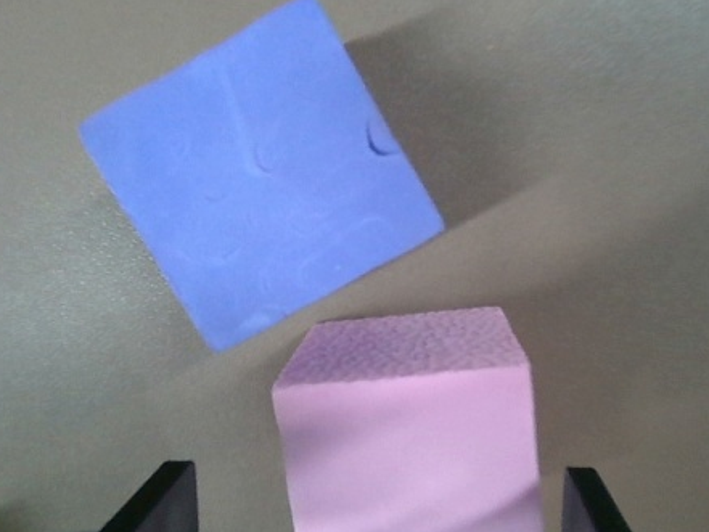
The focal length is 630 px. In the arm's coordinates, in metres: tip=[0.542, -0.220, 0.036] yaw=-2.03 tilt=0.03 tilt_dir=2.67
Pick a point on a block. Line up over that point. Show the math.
Block: at (266, 184)
Where the gripper would land: (380, 497)
Gap right in the picture ≈ -0.021 m
Gap up in the picture ≈ 0.082 m
Picture right, in the arm's axes = (cos(yaw), sin(yaw)) = (cos(-2.03), sin(-2.03)) = (-0.443, -0.896)
Picture up, in the arm's axes = (-sin(yaw), cos(yaw)) = (0.896, -0.443)
Move = gap right * picture right + gap up * picture up = -0.021 * (-0.443, -0.896) + 0.082 * (0.896, -0.443) = (0.083, -0.018) m
Goal = tip + move = (0.542, -0.220) + (0.083, -0.018) = (0.625, -0.238) m
Distance to move = sqrt(0.083^2 + (-0.018)^2) = 0.085 m
Lined up before the move (within 0.02 m)? 0.085 >= 0.02, so no
